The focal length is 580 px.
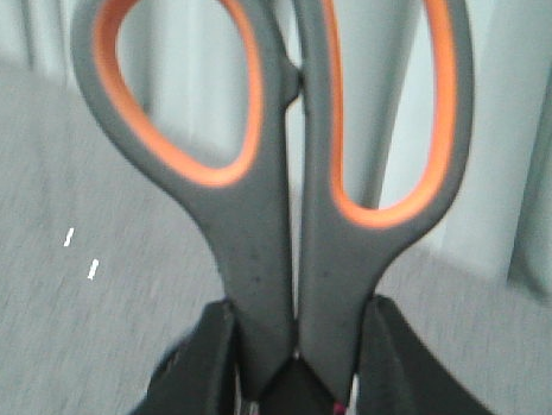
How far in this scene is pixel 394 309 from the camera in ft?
0.35

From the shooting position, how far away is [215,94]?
2.014ft

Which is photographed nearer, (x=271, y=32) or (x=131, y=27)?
(x=271, y=32)

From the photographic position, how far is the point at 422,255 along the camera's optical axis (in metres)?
0.53

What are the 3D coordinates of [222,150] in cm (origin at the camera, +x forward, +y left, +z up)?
(64.2, 5.9, 6.3)

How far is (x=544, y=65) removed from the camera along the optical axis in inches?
17.12

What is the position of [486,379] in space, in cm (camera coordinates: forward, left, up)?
(41.6, -15.0, -12.3)

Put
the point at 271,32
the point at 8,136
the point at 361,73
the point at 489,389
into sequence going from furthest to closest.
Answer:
the point at 8,136 → the point at 361,73 → the point at 489,389 → the point at 271,32

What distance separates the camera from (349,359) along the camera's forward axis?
117mm

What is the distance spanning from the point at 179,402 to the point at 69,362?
1.108ft

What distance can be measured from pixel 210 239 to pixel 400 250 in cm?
4.2

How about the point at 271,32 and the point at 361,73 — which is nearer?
the point at 271,32

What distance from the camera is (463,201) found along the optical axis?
0.50m

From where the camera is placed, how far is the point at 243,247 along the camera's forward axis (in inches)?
4.83

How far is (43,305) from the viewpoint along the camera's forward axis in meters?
0.42

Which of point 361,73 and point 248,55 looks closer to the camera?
point 248,55

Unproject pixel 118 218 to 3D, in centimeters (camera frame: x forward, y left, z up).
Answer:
(52.0, 13.9, -0.9)

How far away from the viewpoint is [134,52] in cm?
67.5

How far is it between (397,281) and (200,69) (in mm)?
297

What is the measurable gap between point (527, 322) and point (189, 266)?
0.915ft

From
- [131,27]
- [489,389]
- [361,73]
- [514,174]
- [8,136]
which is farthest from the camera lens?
[131,27]
